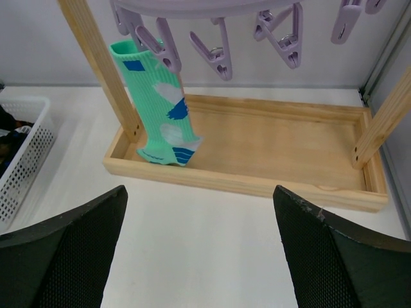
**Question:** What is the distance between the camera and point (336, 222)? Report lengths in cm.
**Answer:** 9.2 centimetres.

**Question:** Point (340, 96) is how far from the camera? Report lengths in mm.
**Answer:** 676 millimetres.

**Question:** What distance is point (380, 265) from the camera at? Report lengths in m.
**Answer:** 0.061 metres.

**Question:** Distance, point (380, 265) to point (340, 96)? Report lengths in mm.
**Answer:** 719 millimetres.

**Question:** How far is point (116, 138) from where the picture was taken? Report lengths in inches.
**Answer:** 23.1 inches.

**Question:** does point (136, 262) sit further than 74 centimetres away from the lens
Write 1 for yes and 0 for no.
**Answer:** 0

